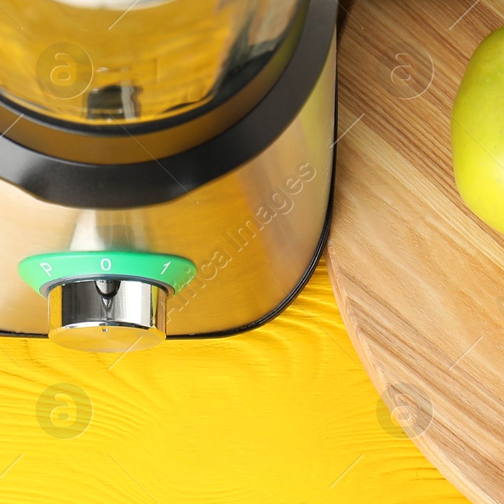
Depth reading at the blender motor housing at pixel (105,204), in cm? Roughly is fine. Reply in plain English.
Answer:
I'd estimate 42 cm.
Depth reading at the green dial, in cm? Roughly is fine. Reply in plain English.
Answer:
I'd estimate 45 cm.
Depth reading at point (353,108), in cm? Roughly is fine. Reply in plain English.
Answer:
I'd estimate 55 cm.
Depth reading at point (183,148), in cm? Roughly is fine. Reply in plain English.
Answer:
I'd estimate 42 cm.
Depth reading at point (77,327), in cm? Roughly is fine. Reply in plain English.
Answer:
I'd estimate 46 cm.
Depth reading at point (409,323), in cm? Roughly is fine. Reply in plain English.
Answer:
I'd estimate 54 cm.
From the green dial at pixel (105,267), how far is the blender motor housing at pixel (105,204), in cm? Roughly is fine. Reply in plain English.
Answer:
4 cm or so.
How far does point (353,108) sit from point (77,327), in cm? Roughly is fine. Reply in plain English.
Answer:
It comes to 15 cm.
